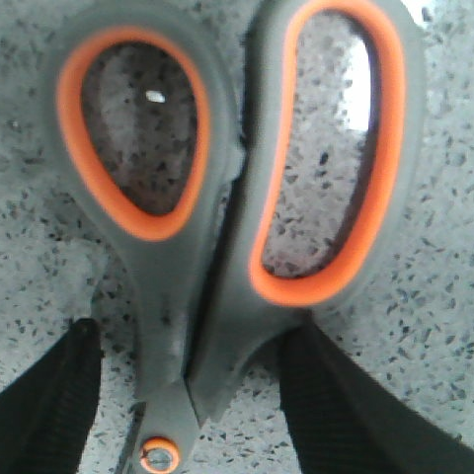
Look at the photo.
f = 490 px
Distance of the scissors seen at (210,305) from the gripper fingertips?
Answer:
13 mm
